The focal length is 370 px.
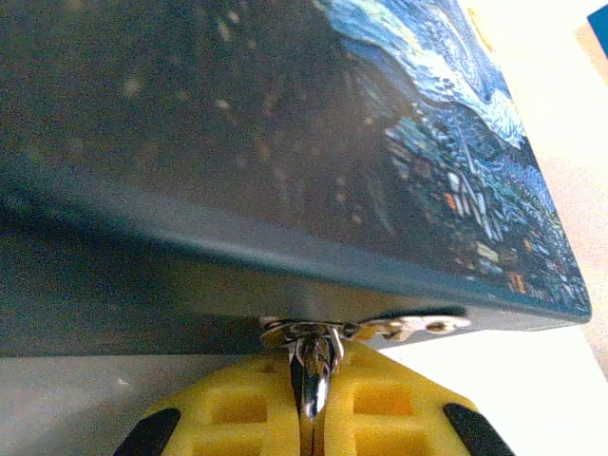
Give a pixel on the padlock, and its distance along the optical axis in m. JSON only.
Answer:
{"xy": [311, 378], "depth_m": 0.065}

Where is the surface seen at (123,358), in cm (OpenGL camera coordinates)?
(-4.2, -3.0, -8.5)

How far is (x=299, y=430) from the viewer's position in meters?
0.06

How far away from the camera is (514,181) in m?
0.09

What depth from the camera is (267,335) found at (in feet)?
0.23

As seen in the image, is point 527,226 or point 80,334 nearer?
point 80,334

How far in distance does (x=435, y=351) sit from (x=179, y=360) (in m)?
0.13

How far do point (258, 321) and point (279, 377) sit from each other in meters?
0.01

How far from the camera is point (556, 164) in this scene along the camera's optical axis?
17.20 inches

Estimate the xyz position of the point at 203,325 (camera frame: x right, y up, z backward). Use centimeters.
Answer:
(-1.7, -1.7, -6.3)

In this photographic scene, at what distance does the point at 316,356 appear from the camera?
6.7 centimetres

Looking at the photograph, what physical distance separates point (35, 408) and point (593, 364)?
1.667 feet

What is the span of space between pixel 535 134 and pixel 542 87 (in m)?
0.05

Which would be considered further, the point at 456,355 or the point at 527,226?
the point at 456,355

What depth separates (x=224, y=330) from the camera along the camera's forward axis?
2.74 inches

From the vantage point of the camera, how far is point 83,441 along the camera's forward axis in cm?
7.4

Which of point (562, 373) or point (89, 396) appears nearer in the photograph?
point (89, 396)

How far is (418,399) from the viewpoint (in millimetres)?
66
